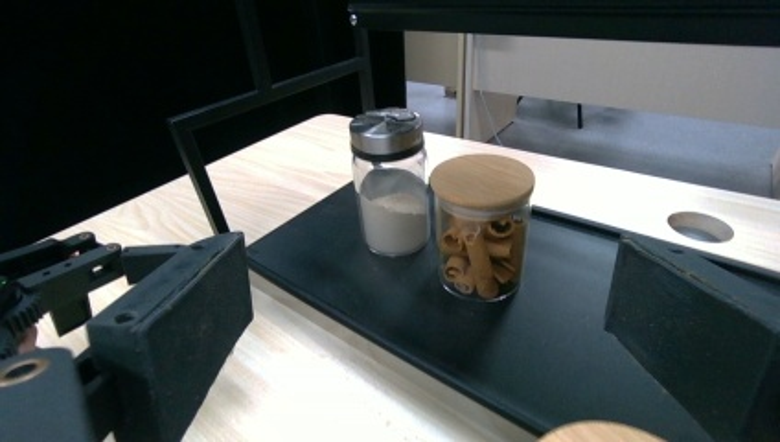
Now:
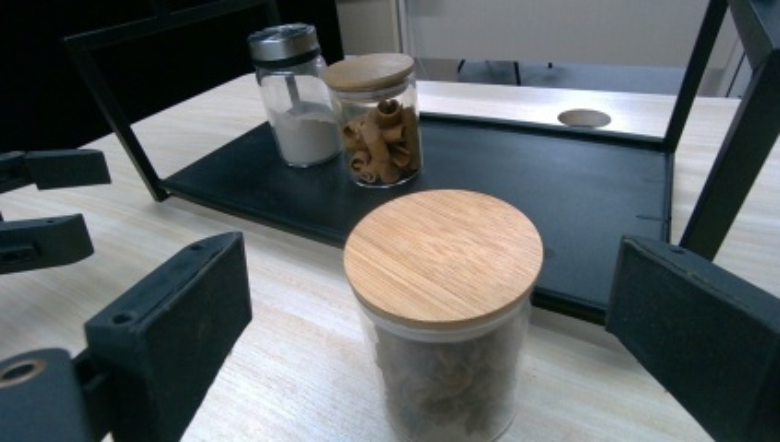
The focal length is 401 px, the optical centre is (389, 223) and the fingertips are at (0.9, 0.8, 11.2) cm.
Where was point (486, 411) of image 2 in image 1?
out of view
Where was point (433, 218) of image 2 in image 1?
out of view
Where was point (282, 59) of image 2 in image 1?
[385, 154]
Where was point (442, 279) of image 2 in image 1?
out of view
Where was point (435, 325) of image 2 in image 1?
out of view
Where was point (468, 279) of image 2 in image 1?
out of view
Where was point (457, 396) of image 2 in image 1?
out of view
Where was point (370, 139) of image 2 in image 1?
[475, 254]
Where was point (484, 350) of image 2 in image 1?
out of view
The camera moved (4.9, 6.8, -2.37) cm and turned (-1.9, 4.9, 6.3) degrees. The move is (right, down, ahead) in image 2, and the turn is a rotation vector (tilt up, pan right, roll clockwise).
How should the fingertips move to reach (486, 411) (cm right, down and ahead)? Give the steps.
In image 1: out of view, so can't triangulate
Estimated depth ≈ 15.1 cm
Right of the camera = (x - centre x) · depth / focal length = (486 - 389) · 15.1 / 401 = 3.7 cm
Down from the camera = (y - centre y) · depth / focal length = (411 - 223) · 15.1 / 401 = 7.1 cm
From the fingertips = (right, down, depth) - fingertips = (3.7, 7.1, 15.1) - (0.9, 0.8, 11.2) = (2.8, 6.3, 3.9) cm
If I closed now, would that point be between the fingertips? no
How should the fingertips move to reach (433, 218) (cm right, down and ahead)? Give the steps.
In image 1: out of view, so can't triangulate
Estimated depth ≈ 15.2 cm
Right of the camera = (x - centre x) · depth / focal length = (433 - 389) · 15.2 / 401 = 1.7 cm
Down from the camera = (y - centre y) · depth / focal length = (218 - 223) · 15.2 / 401 = -0.2 cm
From the fingertips = (right, down, depth) - fingertips = (1.7, -0.2, 15.2) - (0.9, 0.8, 11.2) = (0.8, -1.0, 4.0) cm
If I closed now, would that point be between the fingertips? no
